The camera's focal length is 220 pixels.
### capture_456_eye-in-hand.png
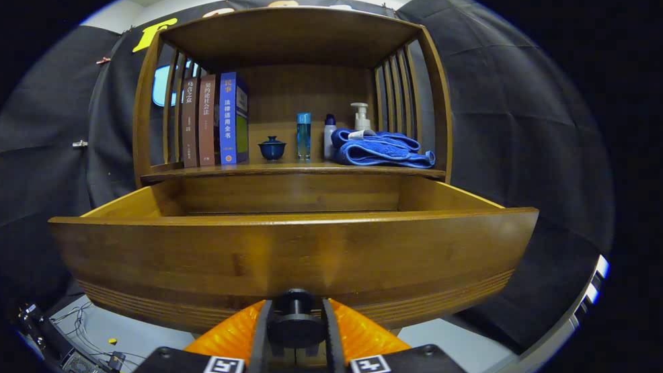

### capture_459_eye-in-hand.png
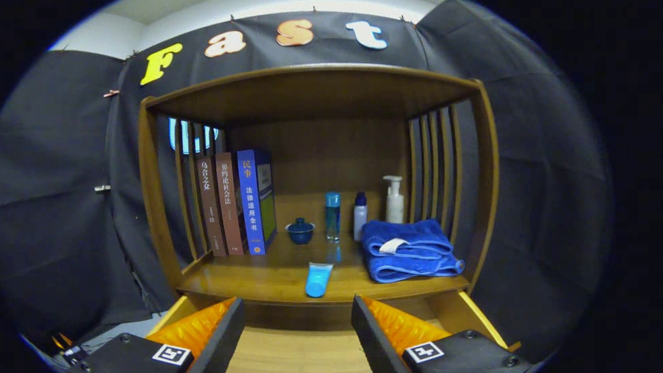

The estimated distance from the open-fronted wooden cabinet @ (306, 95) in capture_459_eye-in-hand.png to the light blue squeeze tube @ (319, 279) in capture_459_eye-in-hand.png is 16 in.
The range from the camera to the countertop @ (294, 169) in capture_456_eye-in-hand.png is 13 in.
